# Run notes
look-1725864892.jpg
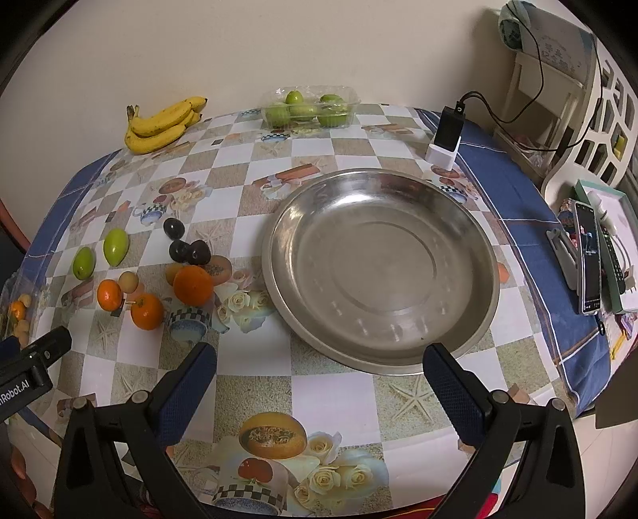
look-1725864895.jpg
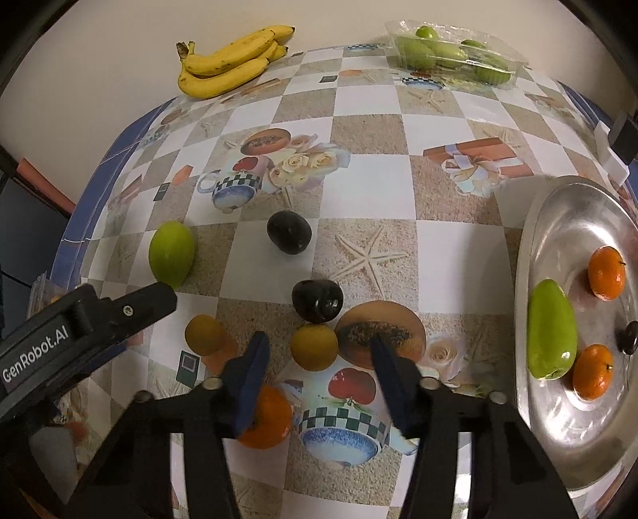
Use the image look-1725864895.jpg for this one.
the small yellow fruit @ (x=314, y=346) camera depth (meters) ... 0.12
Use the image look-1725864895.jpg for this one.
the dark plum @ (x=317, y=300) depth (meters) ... 0.13
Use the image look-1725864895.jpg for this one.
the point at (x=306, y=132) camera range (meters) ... 0.20
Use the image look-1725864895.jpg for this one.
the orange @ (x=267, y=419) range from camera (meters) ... 0.10
